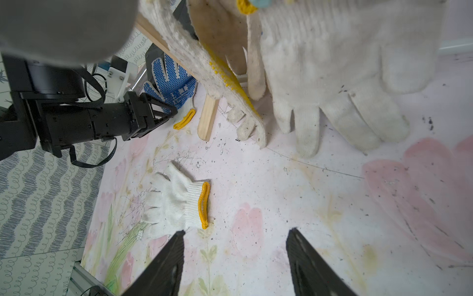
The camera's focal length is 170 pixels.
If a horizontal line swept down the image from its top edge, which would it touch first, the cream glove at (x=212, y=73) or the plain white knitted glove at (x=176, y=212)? The cream glove.
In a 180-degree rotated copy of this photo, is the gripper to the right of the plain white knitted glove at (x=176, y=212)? No.
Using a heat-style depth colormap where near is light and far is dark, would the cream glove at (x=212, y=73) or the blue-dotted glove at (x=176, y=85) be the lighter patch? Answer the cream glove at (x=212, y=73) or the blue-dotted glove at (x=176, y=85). The cream glove.
